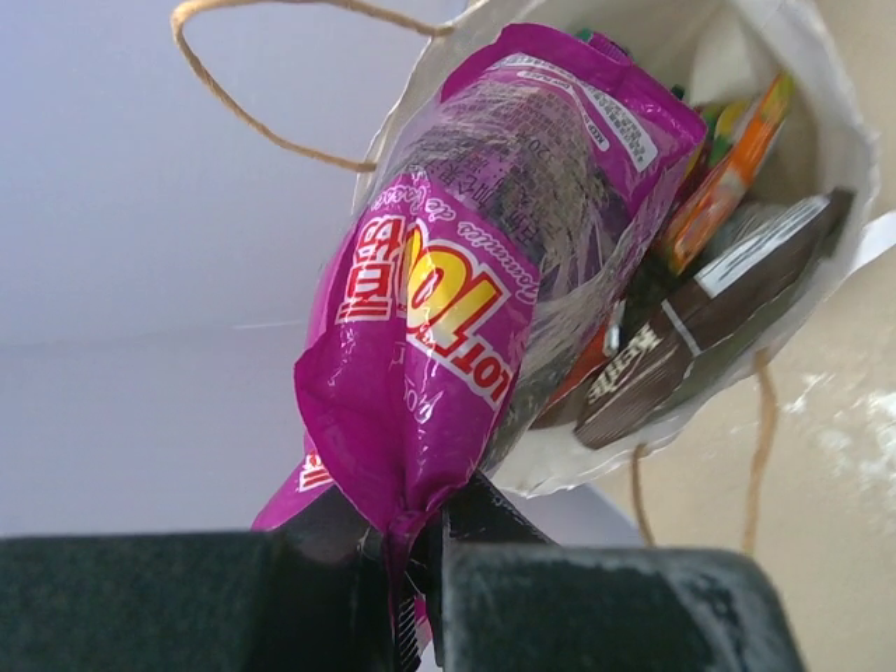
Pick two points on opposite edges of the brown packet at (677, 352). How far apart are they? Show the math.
True size ≈ 16.9 cm
Edges: (585, 443), (843, 190)
Size in pixels = sqrt((843 - 585)^2 + (443 - 190)^2) = 361 px
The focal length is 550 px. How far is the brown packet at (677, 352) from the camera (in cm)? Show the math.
Distance = focal length * true size / size in pixels = 550 * 16.9 / 361 = 25.7 cm
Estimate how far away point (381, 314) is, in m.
0.097
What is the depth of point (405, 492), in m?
0.089
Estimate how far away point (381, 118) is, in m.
0.648
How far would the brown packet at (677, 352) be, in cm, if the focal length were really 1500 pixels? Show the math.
Distance = focal length * true size / size in pixels = 1500 * 16.9 / 361 = 70.2 cm
